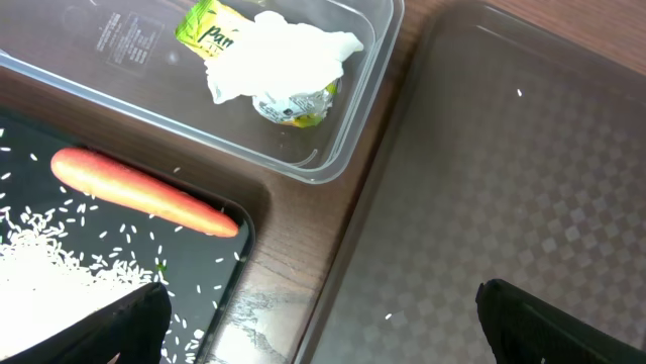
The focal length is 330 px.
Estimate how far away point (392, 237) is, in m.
0.274
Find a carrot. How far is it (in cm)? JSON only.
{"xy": [95, 175], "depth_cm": 22.9}
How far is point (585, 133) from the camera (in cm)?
30.1
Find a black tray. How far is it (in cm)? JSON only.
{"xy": [503, 195], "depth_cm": 28.7}
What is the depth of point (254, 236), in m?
0.264
